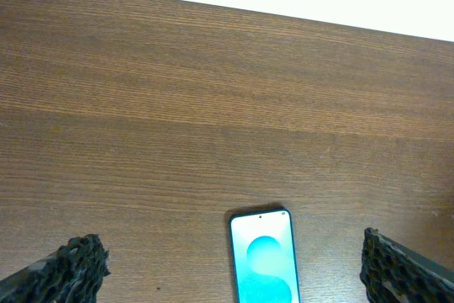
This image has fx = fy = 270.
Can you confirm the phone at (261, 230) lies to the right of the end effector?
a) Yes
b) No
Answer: a
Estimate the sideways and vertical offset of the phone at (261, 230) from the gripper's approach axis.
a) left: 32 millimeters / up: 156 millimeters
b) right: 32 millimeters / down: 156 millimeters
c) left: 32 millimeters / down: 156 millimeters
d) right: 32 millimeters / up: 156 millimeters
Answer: b
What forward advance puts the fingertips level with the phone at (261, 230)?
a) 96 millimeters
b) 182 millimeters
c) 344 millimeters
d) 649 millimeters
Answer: b
